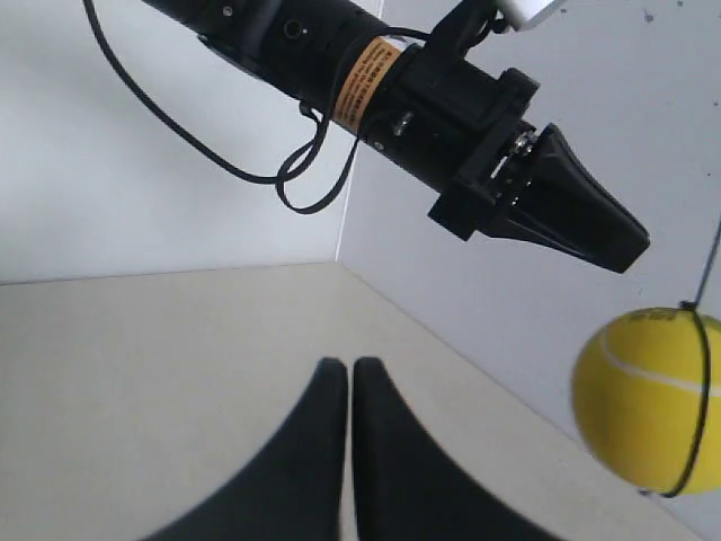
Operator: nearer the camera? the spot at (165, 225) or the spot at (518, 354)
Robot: the spot at (518, 354)
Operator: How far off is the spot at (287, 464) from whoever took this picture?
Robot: 76 mm
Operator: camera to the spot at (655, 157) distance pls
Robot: 513 mm
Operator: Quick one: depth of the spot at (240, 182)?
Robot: 818 mm
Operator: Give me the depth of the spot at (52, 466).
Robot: 431 mm
